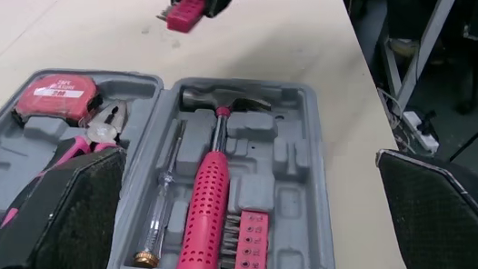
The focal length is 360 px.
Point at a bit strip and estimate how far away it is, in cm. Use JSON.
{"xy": [249, 245], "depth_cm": 19.9}
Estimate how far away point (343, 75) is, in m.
0.365
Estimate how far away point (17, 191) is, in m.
0.242
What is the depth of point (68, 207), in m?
0.065
